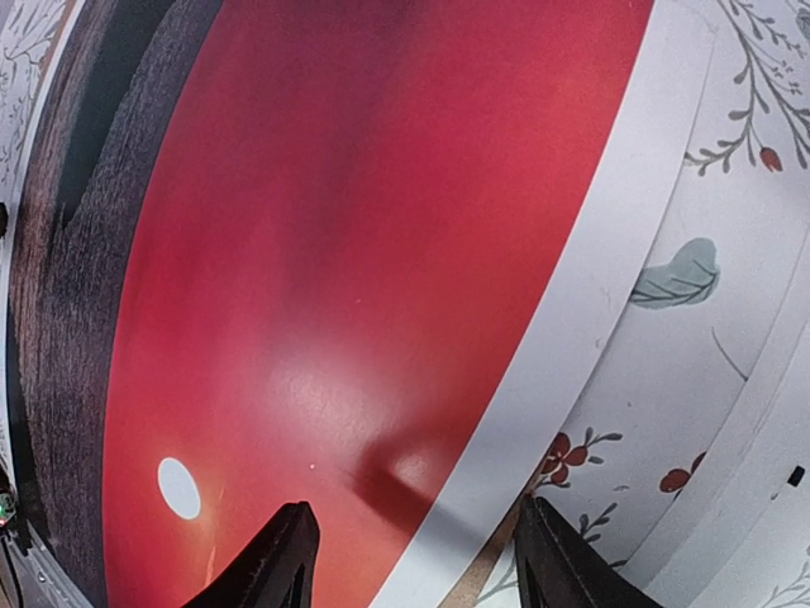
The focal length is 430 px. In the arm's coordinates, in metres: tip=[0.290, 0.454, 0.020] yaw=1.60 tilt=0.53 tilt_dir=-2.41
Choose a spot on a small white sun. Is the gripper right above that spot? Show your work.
Small white sun: pixel (179, 487)
Spot straight below the gripper: (425, 506)
Offset right in the image ~ -0.094 m
Offset up in the image ~ -0.015 m, ignoring height (the point only appears above the landing spot because of the viewpoint)
Image right, in the arm's axes = (cos(yaw), sin(yaw)) = (cos(1.60), sin(1.60)) = (-0.029, 1.000)
Image up, in the arm's axes = (-sin(yaw), cos(yaw)) = (-1.000, -0.029)
Move = offset right * image right + offset up * image up = -0.094 * (-0.029, 1.000) + (-0.015) * (-1.000, -0.029) = (0.018, -0.094) m
New position = tip + move = (0.290, 0.454) + (0.018, -0.094) = (0.308, 0.360) m
Distance to move = sqrt(0.018**2 + (-0.094)**2) = 0.096 m
Lined up (within 0.02 m)? 0.096 >= 0.02, so no
